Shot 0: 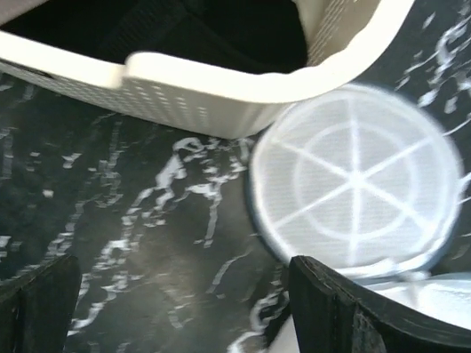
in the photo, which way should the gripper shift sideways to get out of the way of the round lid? left
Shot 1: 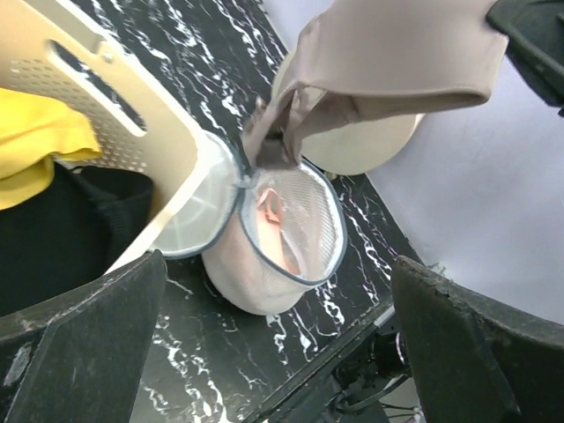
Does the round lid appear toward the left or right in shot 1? left
